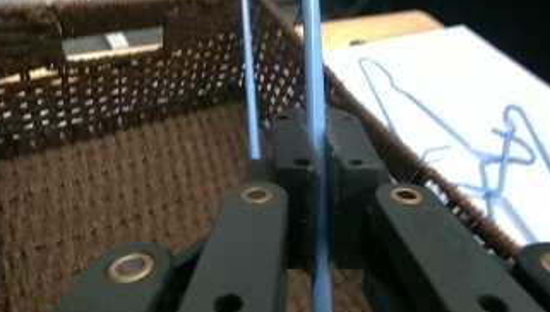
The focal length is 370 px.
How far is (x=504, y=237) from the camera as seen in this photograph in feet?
0.687

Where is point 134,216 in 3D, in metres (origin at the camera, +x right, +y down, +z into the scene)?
(-0.111, 0.048, 0.295)

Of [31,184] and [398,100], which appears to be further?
[398,100]

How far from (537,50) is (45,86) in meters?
1.347

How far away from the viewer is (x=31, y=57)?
0.282 meters

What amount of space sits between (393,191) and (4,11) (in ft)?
0.953

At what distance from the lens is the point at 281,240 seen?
6.6 centimetres

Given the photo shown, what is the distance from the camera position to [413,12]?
0.775 meters

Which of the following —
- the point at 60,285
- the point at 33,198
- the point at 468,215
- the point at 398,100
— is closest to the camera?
the point at 468,215

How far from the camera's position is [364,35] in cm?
64.9

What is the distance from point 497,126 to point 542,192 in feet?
0.384

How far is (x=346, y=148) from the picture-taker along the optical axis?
0.095 metres

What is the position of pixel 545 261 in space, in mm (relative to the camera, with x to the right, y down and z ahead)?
(46, 18, 60)

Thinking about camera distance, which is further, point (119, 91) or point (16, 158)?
point (119, 91)

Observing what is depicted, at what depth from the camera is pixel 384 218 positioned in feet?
0.240

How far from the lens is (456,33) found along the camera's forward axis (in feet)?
2.288

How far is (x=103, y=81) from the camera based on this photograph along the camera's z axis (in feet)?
1.079

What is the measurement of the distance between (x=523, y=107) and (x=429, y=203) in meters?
0.601

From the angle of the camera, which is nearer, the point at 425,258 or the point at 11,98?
the point at 425,258

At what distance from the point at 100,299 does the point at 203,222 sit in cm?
25.3

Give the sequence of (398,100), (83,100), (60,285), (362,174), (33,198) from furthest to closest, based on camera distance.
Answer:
(398,100), (83,100), (33,198), (60,285), (362,174)

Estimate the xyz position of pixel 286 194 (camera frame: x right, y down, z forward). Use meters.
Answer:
(0.003, 0.008, 0.080)

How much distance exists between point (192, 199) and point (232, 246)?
26.1 cm
